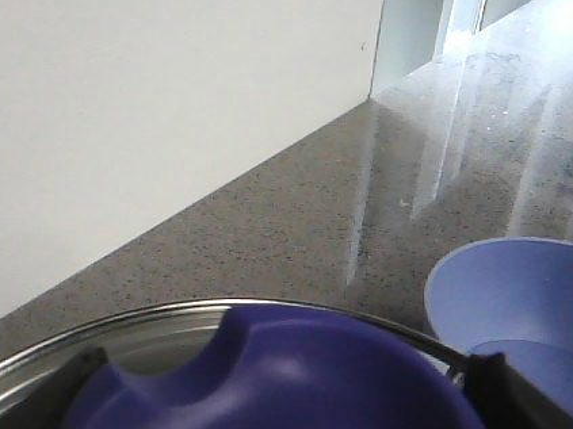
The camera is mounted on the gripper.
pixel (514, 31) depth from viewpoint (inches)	39
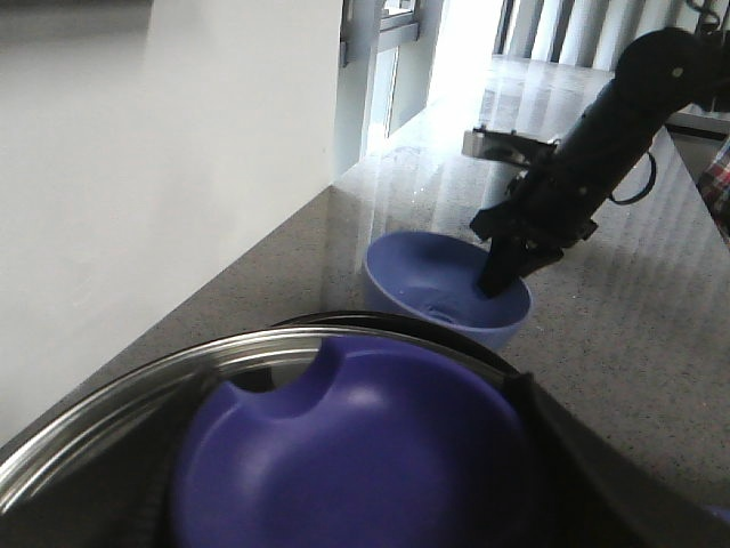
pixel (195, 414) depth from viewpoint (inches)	4
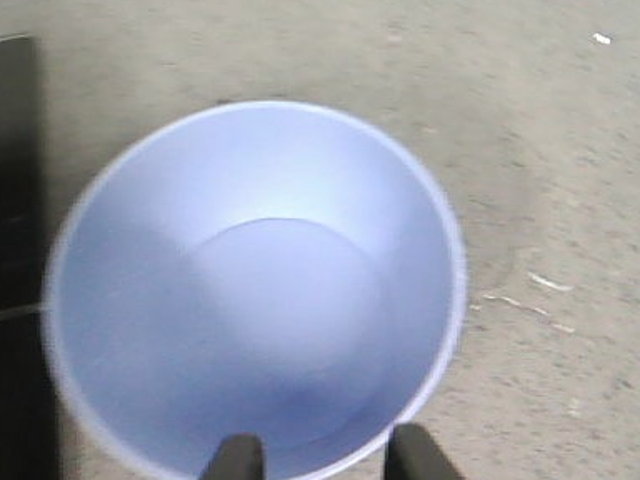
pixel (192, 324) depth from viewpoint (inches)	14
